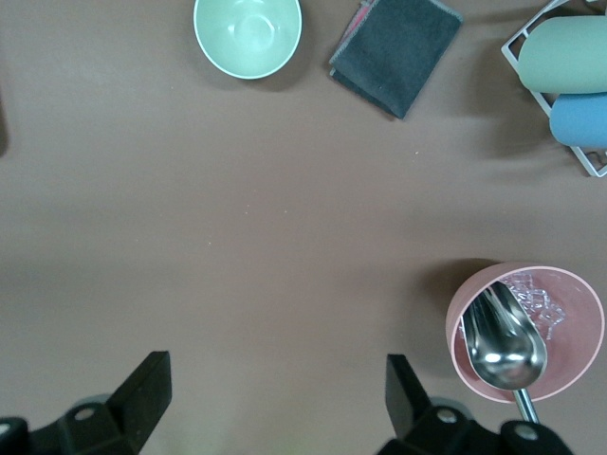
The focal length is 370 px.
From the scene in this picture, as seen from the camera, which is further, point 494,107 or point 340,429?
point 340,429

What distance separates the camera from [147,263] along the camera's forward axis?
1.751ft

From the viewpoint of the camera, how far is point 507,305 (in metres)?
0.49

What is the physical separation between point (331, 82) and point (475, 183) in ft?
0.80

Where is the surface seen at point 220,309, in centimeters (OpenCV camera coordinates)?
(-12.9, 12.2, 55.4)

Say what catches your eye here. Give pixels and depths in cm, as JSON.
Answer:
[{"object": "pink cup", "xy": [575, 349], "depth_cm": 50.4}, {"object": "metal spoon", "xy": [504, 345], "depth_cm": 49.1}]

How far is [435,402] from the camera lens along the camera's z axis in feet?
1.98

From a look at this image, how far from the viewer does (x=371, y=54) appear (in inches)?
17.69

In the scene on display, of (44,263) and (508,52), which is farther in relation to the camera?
(44,263)

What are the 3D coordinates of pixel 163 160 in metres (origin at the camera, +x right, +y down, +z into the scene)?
(-0.193, -0.093, 0.496)

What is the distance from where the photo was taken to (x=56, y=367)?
57.6 cm

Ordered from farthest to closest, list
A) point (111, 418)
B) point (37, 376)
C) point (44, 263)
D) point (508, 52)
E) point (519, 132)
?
point (37, 376) > point (44, 263) > point (519, 132) > point (508, 52) > point (111, 418)

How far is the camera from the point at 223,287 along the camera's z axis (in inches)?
21.47

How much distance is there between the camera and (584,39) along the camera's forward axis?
36.3 centimetres

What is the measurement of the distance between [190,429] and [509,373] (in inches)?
19.84

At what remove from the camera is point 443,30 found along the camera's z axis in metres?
0.45

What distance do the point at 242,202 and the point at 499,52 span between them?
390 millimetres

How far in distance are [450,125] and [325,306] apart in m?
0.31
